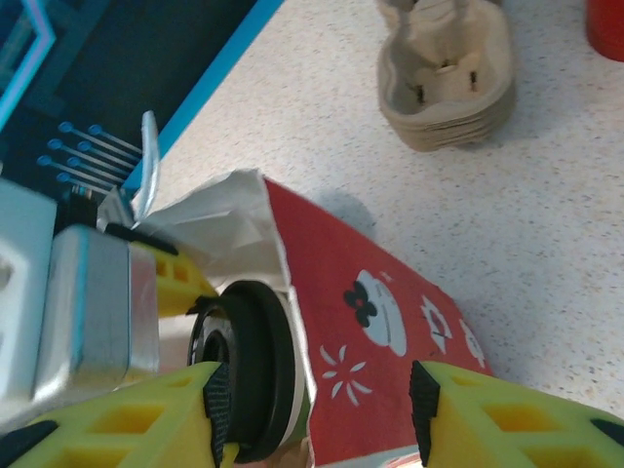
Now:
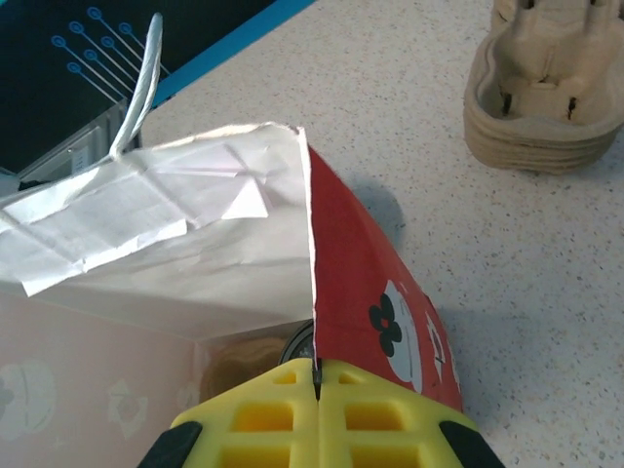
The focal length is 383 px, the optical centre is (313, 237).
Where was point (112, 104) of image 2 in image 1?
[105, 195]
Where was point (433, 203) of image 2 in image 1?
[393, 196]
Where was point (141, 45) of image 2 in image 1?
[113, 138]
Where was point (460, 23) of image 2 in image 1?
[371, 30]
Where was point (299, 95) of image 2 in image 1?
[256, 137]
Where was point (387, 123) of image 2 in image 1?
[336, 138]
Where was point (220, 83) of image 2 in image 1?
[189, 148]
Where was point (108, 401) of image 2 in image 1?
hidden
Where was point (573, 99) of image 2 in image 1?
[473, 73]
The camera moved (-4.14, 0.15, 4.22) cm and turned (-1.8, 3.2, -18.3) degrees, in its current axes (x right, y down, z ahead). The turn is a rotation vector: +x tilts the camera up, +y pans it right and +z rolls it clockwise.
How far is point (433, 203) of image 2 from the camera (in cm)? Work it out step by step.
In image 1: (393, 196)
Lens distortion: small
Corrected for the turn = (393, 196) rotated by (1.8, -3.2, 18.3) degrees = (382, 208)
Shift in x = 382 - 433 = -51 px
Pixels from centre = 382 - 313 = 69 px
Depth = (focal length · move right - pixels from centre · move ahead) / shift = (383 · (-4.14) - 69 · 4.22) / (-51) = (-1585.62 - 291.18) / (-51) = -1876.8 / (-51) = 36.8 cm
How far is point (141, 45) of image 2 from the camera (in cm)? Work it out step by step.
In image 1: (113, 138)
Lens distortion: small
Corrected for the turn = (113, 138) rotated by (1.8, -3.2, 18.3) degrees = (128, 58)
Shift in x = 128 - 141 = -13 px
Pixels from centre = 128 - 313 = -185 px
Depth = (focal length · move right - pixels from centre · move ahead) / shift = (383 · (-4.14) - (-185) · 4.22) / (-13) = (-1585.62 - (-780.7)) / (-13) = -804.92 / (-13) = 61.9 cm
